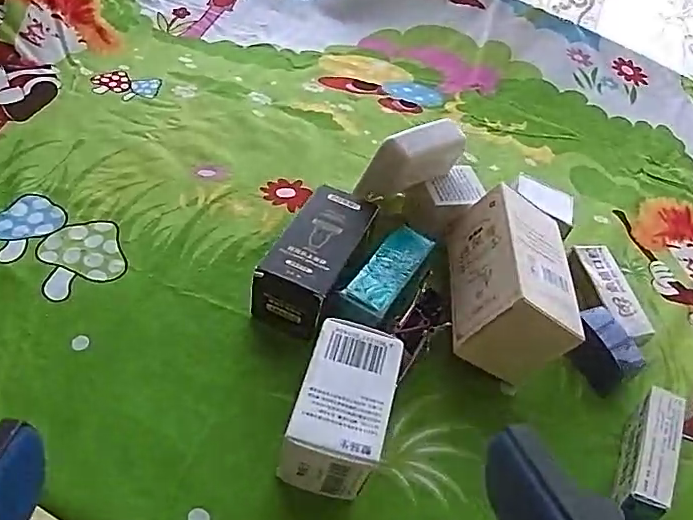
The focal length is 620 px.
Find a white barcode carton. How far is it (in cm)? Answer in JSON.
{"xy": [343, 409], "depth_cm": 25.4}
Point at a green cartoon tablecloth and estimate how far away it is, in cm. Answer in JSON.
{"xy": [158, 234], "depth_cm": 37.1}
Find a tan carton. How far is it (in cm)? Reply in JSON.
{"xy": [518, 284], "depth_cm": 27.8}
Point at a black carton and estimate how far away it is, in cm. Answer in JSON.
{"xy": [313, 264], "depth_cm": 31.5}
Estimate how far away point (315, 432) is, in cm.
24.5
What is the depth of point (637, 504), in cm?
23.7
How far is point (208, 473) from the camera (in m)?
0.269
